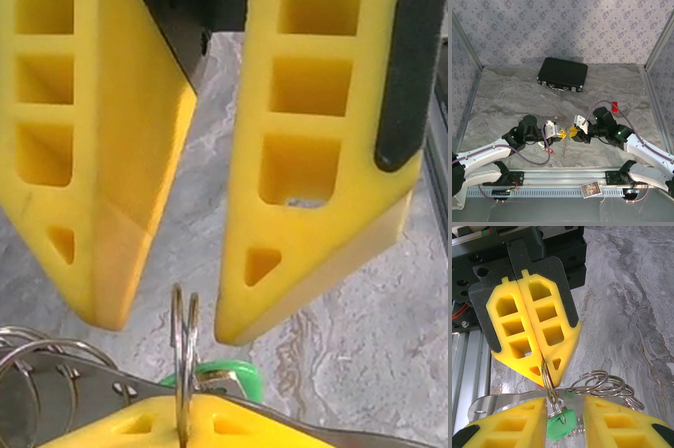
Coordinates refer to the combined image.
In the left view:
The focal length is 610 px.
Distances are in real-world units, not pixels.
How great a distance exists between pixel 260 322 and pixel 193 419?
17mm

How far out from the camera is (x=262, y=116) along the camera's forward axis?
0.09 m

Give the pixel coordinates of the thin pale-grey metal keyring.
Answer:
(185, 325)

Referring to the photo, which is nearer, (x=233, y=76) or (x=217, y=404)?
(x=217, y=404)

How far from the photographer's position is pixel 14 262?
34.2 centimetres

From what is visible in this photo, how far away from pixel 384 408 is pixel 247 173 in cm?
21.9

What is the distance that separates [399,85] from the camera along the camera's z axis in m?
0.08

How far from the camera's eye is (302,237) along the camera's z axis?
86mm

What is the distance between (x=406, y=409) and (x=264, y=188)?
0.715ft

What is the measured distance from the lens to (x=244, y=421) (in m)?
0.08

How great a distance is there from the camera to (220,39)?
50.7cm

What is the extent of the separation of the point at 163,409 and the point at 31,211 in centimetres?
3.8

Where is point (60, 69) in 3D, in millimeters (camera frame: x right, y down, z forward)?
(-26, -25, 95)

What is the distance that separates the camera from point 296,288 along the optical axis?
88mm

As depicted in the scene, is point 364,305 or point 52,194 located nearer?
point 52,194

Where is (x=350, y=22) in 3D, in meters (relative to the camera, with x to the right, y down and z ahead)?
(0.018, -0.029, 0.089)

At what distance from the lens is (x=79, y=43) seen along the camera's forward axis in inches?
3.58
